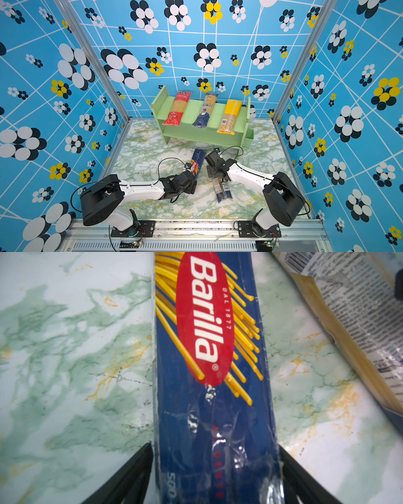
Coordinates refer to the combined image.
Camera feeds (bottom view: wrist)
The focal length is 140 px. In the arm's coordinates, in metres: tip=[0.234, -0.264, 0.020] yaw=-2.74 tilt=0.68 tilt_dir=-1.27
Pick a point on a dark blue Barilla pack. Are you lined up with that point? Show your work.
Dark blue Barilla pack: pixel (209, 383)
Going straight down, the gripper lands at: (207, 450)
Error right in the image ≈ -0.001 m
Error up in the image ≈ 0.039 m
Image right, in the arm's axes = (cos(yaw), sin(yaw)) = (cos(-2.74), sin(-2.74)) = (-0.920, -0.391)
Image up, in the arm's axes = (-sin(yaw), cos(yaw)) = (0.391, -0.920)
Move = error right × image right + error up × image up = -0.001 × (-0.920, -0.391) + 0.039 × (0.391, -0.920) = (0.016, -0.035) m
New position = tip + move = (0.234, -0.264) + (0.016, -0.035) = (0.250, -0.299) m
Length of the move = √(0.016² + (-0.035)²) = 0.038 m
Lined up (within 0.02 m)? 0.038 ≥ 0.02, so no
